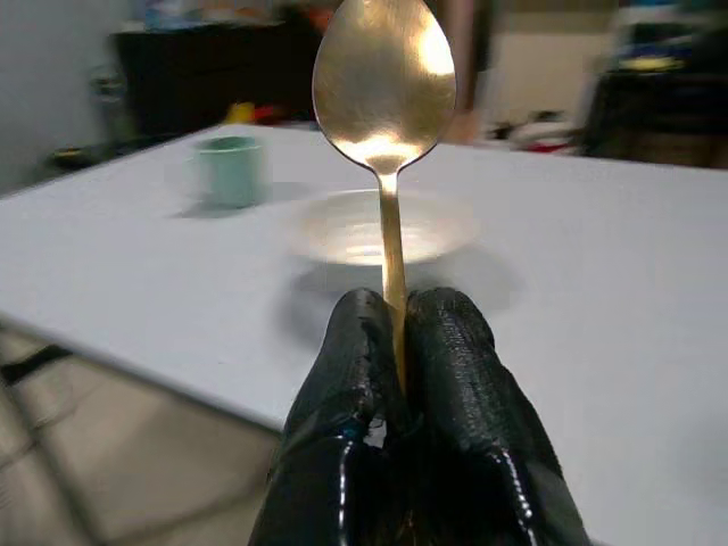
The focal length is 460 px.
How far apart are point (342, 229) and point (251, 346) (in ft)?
0.477

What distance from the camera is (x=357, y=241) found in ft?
1.409

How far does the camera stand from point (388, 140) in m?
0.124

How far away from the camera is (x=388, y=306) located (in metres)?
0.095

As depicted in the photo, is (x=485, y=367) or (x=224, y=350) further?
(x=224, y=350)

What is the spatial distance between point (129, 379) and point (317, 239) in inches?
7.26

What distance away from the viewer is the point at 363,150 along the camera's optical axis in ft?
0.406

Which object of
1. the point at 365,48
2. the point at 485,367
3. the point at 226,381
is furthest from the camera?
the point at 226,381

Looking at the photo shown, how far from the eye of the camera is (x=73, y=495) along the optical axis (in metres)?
0.849

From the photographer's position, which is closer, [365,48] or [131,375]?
[365,48]

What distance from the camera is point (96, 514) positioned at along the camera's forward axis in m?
0.842

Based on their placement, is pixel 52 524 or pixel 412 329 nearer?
pixel 412 329

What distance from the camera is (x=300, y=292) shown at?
398 millimetres

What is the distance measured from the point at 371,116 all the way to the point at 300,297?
0.922ft

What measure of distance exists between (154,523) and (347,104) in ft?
3.105

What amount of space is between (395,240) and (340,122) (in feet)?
0.115

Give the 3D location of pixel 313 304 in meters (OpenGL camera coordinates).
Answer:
(-0.044, -0.030, -0.382)

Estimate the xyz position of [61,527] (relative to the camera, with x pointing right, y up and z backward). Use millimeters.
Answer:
(-547, -464, -822)

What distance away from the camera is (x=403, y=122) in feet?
0.410

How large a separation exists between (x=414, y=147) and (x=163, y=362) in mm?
277

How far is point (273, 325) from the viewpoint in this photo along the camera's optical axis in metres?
0.360

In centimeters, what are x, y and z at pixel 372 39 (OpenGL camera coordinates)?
(0.2, 6.1, -12.2)

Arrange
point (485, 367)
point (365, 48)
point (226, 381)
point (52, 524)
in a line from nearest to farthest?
point (485, 367) → point (365, 48) → point (226, 381) → point (52, 524)
